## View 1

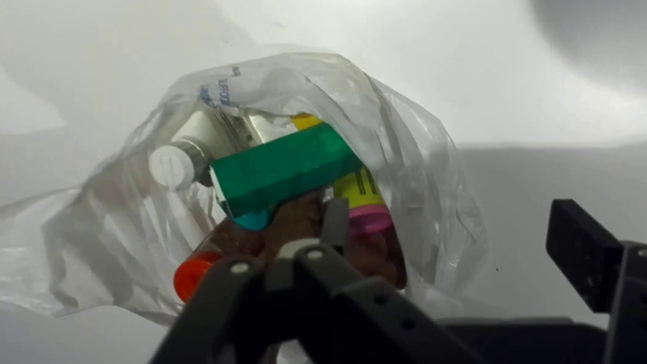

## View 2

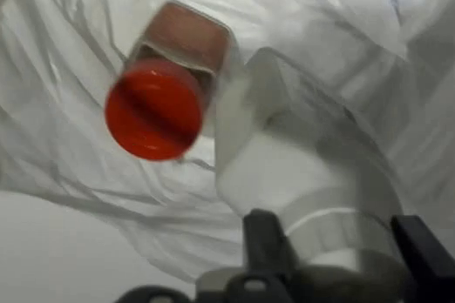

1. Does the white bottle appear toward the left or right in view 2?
right
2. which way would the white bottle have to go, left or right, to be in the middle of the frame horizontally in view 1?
right
